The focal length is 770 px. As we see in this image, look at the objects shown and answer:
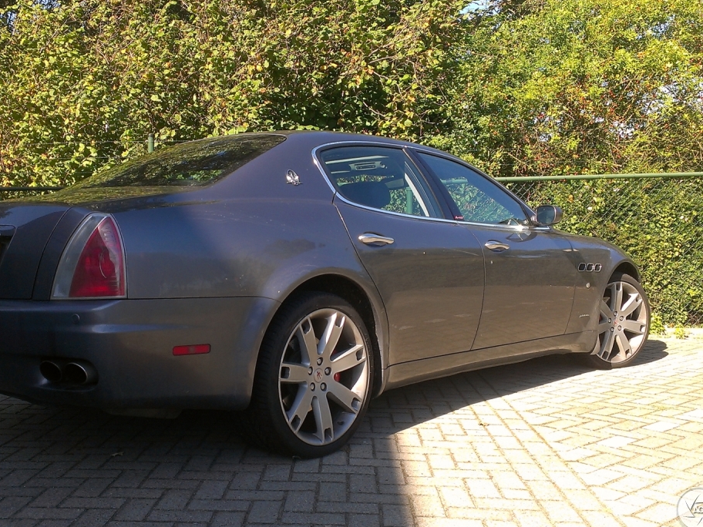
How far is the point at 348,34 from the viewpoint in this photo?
26.1 ft

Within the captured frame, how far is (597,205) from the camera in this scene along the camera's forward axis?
26.9 ft

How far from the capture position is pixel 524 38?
13.9 meters

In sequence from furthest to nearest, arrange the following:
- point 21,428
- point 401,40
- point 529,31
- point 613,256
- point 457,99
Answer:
point 529,31 > point 457,99 > point 401,40 > point 613,256 > point 21,428

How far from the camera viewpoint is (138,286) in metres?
2.98

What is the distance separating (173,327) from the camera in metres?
3.05

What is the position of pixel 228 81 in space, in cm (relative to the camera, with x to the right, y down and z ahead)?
(-126, -186, 784)

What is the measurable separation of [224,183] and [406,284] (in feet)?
3.67

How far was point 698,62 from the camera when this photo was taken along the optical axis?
12746mm

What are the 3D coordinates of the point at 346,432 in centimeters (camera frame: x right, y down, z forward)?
(-3, 82, 377)

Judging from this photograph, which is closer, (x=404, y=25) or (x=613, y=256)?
(x=613, y=256)

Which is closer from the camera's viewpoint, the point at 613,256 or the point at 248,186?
the point at 248,186

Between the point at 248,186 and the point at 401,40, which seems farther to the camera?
the point at 401,40

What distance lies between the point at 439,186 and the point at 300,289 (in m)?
1.44

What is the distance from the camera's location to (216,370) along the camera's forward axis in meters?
3.17

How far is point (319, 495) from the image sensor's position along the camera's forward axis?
314 centimetres

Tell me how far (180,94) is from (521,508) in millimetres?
6145

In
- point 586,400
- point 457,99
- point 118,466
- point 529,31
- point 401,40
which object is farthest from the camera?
point 529,31

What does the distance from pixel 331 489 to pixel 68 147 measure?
592cm

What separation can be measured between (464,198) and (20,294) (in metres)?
2.76

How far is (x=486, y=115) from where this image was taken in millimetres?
10782

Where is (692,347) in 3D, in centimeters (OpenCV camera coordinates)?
(314, 77, 739)

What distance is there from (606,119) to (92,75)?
7.24m
